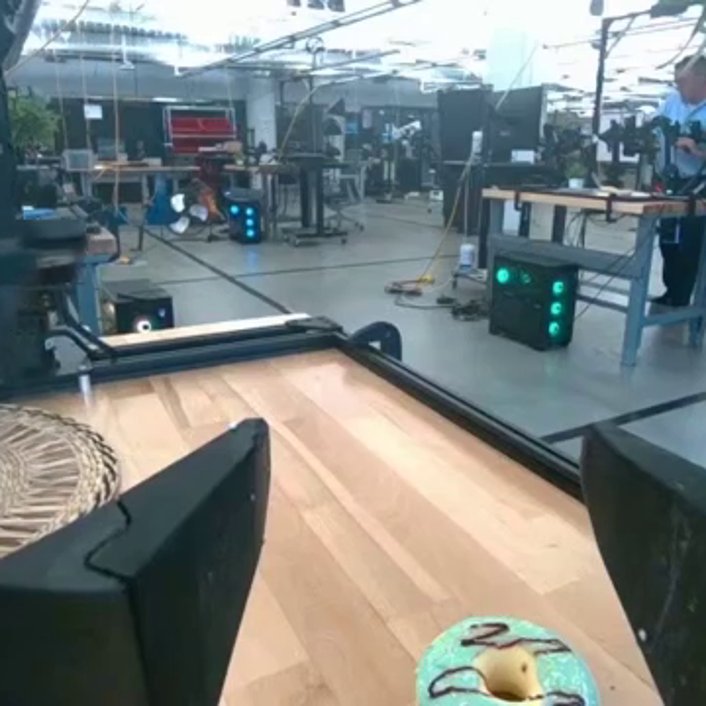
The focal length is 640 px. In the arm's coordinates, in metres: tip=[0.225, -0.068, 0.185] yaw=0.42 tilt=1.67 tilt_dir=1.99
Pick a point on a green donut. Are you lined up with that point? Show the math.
Green donut: at (504, 669)
Going straight down, the gripper lands: below the image
Gap right in the image ≈ 0.052 m
Gap up in the image ≈ 0.142 m
Image right, in the arm's axes = (cos(yaw), sin(yaw)) = (cos(0.42), sin(0.42)) = (0.913, 0.408)
Image up, in the arm's axes = (-sin(yaw), cos(yaw)) = (-0.408, 0.913)
Move = gap right * image right + gap up * image up = 0.052 * (0.913, 0.408) + 0.142 * (-0.408, 0.913) = (-0.010, 0.151) m
Target = tip + move = (0.225, -0.068) + (-0.010, 0.151) = (0.215, 0.083) m
Length of the move = sqrt((-0.010)^2 + 0.151^2) = 0.151 m
Lined up (within 0.02 m)? 0.151 >= 0.02, so no
